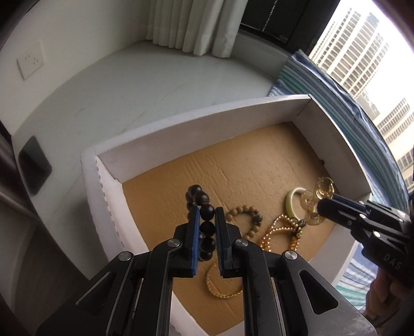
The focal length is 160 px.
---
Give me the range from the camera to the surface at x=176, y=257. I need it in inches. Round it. 3 inches
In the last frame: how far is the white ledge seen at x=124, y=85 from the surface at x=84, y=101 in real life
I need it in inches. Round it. 5 inches
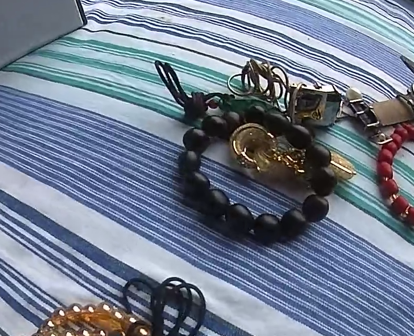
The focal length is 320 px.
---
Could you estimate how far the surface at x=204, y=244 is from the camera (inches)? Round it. 5 inches
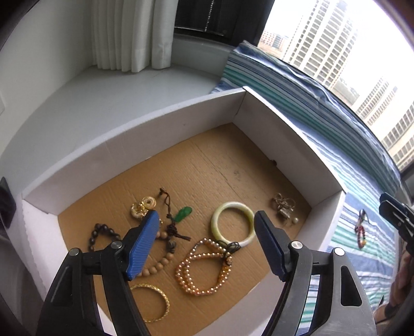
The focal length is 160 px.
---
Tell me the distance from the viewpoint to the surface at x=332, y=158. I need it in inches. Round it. 16 inches
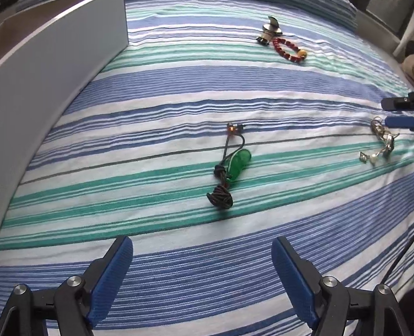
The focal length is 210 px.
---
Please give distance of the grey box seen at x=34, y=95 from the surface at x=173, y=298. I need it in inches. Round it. 8 inches
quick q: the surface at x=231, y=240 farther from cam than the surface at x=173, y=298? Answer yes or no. yes
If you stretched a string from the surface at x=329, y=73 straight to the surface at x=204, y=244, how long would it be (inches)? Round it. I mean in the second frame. 6 inches
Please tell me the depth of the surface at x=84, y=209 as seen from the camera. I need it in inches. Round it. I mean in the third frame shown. 8 inches
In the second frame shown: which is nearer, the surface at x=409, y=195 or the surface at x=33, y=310 the surface at x=33, y=310
